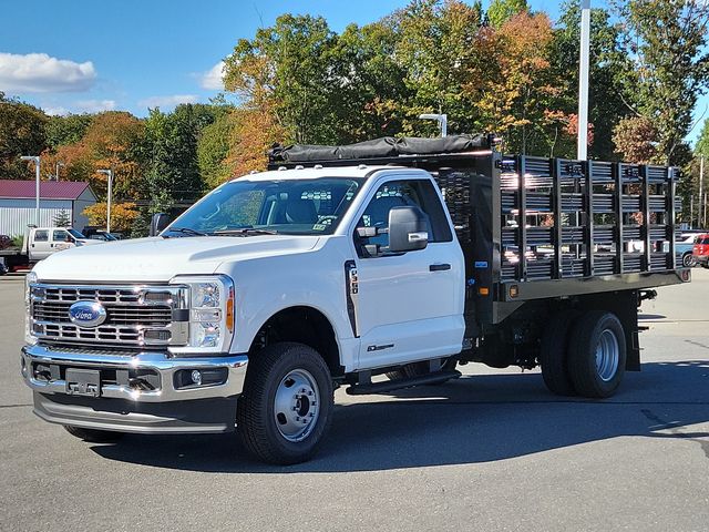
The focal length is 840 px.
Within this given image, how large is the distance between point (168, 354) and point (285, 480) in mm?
1190

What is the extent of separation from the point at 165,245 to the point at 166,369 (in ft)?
3.77

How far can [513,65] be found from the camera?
149ft

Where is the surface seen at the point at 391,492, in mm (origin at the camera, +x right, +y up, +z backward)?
(245, -1497, -5551)

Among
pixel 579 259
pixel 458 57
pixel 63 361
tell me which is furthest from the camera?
pixel 458 57

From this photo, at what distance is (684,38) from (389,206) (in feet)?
116

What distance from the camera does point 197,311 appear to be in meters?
5.64

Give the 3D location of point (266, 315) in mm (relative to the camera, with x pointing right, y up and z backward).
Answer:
(-623, -349, -5941)

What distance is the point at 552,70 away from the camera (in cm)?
5109

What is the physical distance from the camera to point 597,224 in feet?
30.2

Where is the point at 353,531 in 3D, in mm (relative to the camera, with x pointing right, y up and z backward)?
(-3, -1515, -4797)

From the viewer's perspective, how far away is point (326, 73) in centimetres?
4872

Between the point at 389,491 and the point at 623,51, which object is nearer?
the point at 389,491

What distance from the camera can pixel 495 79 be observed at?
4500cm

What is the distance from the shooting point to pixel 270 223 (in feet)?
23.4

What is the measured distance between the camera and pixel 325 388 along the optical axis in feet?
20.9

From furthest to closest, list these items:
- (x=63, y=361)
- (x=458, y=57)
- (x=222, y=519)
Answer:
(x=458, y=57), (x=63, y=361), (x=222, y=519)

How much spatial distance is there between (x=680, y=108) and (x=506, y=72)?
9.29 meters

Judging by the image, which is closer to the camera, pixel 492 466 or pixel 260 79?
pixel 492 466

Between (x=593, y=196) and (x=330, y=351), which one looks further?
(x=593, y=196)

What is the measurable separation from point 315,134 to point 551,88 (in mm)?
13800

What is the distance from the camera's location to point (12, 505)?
17.2 feet

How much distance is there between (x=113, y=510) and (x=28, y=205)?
72.3 metres
